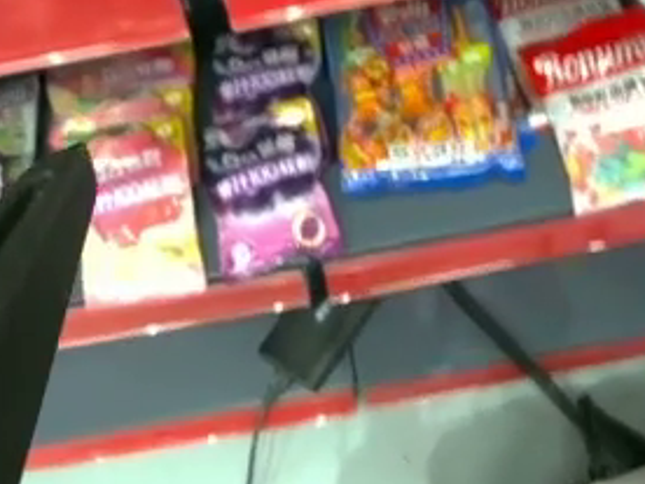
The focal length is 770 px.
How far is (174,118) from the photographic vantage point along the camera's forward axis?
70.6 centimetres

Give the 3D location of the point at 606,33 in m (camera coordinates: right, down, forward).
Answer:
(0.256, -0.187, 0.672)

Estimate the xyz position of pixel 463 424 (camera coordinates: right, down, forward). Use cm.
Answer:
(20.2, 25.9, 108.9)

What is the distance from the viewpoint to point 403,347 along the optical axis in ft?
3.439

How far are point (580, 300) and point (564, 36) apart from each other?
462mm

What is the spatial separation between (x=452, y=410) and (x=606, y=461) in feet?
0.702

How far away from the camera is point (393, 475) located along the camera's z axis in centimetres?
108.4

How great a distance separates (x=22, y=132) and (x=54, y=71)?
2.86 inches

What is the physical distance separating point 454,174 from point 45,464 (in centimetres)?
73.1

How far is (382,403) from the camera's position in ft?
3.429

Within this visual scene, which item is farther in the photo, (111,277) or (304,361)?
(304,361)

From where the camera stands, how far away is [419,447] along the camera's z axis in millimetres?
1089

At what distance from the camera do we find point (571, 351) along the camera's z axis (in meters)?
1.024

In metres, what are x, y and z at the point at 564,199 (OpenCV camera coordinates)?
(0.214, -0.037, 0.668)

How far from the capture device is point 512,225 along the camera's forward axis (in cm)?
66.8

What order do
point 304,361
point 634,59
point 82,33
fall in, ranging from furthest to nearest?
point 304,361
point 634,59
point 82,33

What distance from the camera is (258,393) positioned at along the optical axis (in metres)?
1.022

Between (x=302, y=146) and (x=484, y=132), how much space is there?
0.165m

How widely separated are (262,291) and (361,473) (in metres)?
0.503

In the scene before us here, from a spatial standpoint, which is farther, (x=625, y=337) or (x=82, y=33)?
(x=625, y=337)

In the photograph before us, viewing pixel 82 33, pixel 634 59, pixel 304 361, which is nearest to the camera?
pixel 82 33

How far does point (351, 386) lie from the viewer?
1.042 metres
